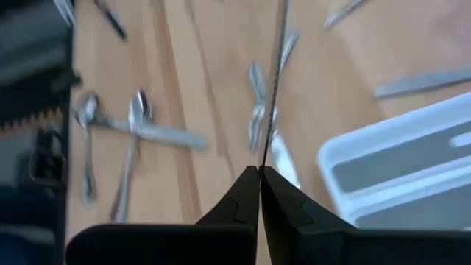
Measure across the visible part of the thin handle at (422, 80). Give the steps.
Physical size: about 2.2 cm
Endpoints: (421, 73), (425, 91)
Size in the image = sqrt((425 - 421)^2 + (91 - 73)^2) = 18 px
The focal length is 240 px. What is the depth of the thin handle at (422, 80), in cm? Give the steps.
Distance = focal length * physical size / size in the image = 240 * 2.2 / 18 = 29.3 cm
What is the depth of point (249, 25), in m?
0.360
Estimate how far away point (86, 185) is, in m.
0.324
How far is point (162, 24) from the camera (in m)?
0.403
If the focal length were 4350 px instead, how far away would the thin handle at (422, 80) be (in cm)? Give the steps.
Distance = focal length * physical size / size in the image = 4350 * 2.2 / 18 = 531.7 cm
